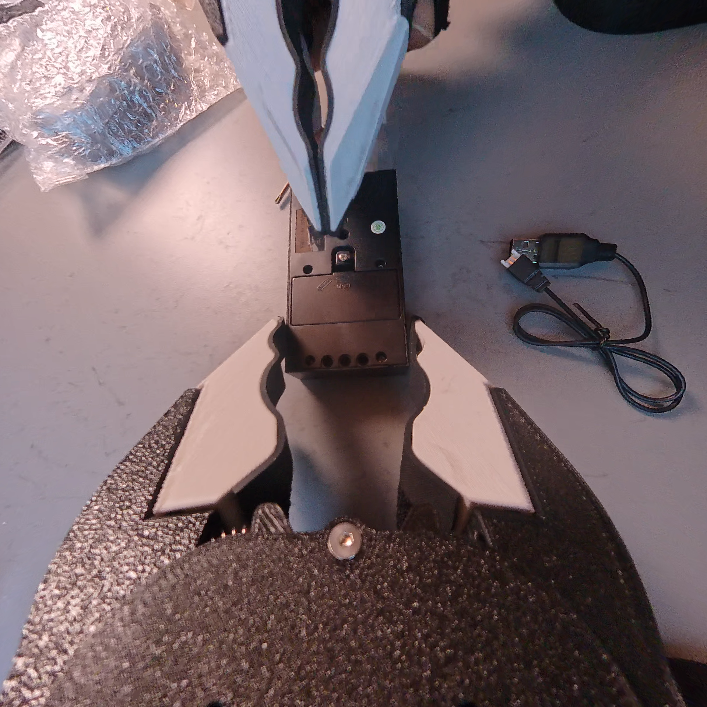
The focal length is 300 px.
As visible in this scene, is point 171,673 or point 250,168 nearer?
point 171,673

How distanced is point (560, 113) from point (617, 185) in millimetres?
58

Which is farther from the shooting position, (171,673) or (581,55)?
(581,55)

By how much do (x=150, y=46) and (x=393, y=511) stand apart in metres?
0.309

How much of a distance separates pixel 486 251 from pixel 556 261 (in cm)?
3.3

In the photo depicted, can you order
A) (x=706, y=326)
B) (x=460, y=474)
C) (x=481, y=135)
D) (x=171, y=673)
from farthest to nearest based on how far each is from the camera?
1. (x=481, y=135)
2. (x=706, y=326)
3. (x=460, y=474)
4. (x=171, y=673)

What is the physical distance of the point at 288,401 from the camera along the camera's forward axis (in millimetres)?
156

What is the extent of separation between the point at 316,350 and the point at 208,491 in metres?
0.080

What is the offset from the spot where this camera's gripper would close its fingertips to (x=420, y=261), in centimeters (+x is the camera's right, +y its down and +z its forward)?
(3.7, -3.7, 1.3)

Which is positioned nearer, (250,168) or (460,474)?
(460,474)

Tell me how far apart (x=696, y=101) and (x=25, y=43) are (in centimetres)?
40.5

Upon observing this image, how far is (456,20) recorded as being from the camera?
203mm

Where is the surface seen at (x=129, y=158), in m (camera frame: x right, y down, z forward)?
(-0.149, -0.130, 0.198)

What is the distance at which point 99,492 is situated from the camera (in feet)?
0.210

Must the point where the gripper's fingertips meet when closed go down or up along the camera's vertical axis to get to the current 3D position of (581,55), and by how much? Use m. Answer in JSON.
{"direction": "up", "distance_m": 0.172}

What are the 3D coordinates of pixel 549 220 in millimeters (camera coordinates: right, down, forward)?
(108, -73, 162)

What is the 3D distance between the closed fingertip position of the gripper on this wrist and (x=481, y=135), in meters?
0.144

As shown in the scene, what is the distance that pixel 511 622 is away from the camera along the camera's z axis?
0.141 ft

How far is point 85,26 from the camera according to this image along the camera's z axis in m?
0.177

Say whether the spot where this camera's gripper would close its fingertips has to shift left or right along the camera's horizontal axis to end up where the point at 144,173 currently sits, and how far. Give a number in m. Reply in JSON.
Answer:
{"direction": "left", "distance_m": 0.143}

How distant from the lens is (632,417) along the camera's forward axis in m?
0.135

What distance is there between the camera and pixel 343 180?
0.351ft

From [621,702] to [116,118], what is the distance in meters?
0.303

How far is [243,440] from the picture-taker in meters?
0.075

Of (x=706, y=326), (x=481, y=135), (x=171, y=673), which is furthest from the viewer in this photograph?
(x=481, y=135)

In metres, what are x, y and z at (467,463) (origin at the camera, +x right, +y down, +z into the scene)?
(0.027, 0.026, 0.070)

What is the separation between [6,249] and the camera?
20.1cm
